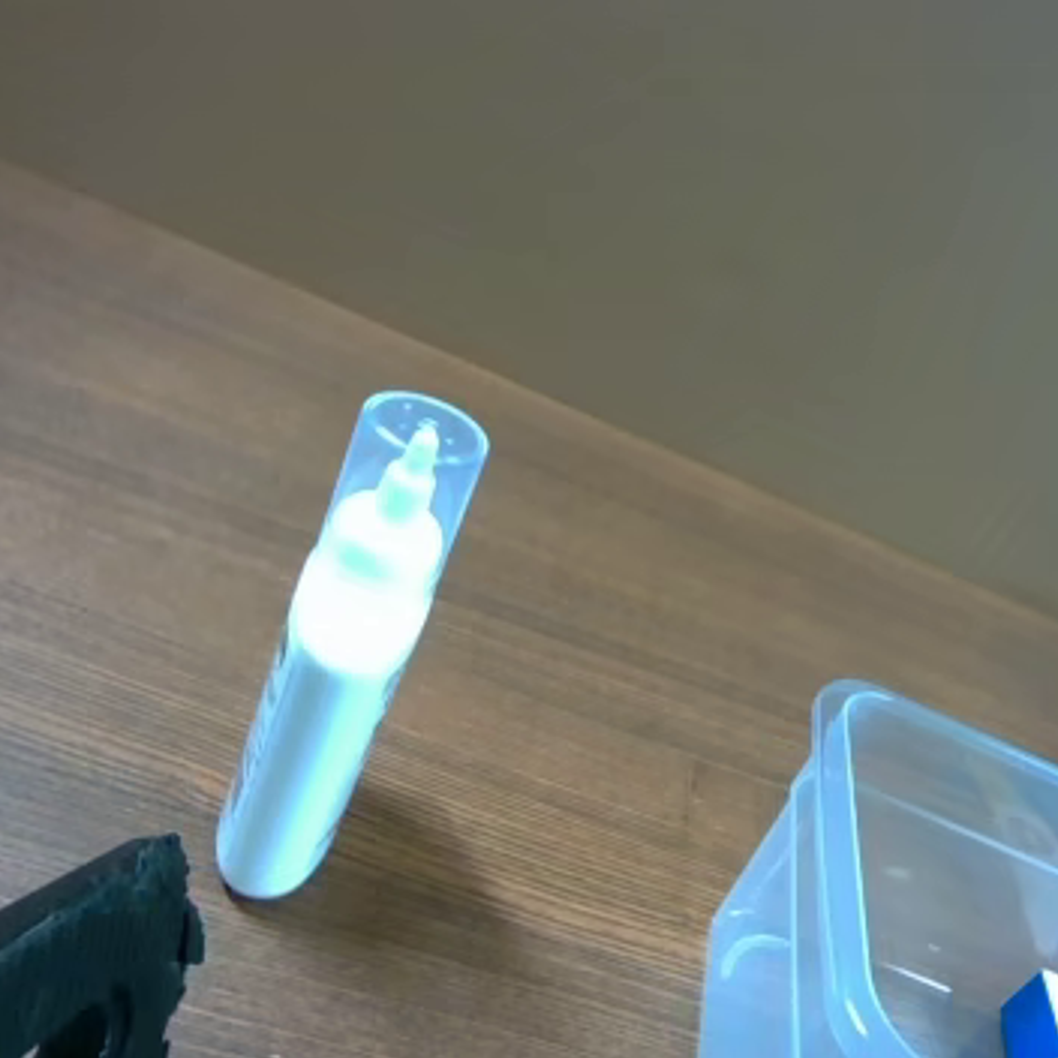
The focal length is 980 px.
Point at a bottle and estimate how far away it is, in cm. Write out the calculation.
Location: (413, 464)
Edges: (287, 628), (400, 670)
Span in pixels = sqrt((400 - 287)^2 + (670 - 628)^2) = 121 px
Physical span ≈ 2.6 cm
Depth = focal length * physical span / span in pixels = 980 * 2.6 / 121 = 21.1 cm
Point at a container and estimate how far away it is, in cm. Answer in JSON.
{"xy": [936, 885], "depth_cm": 31.3}
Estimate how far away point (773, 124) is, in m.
0.517
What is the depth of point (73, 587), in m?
0.319
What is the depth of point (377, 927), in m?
0.267
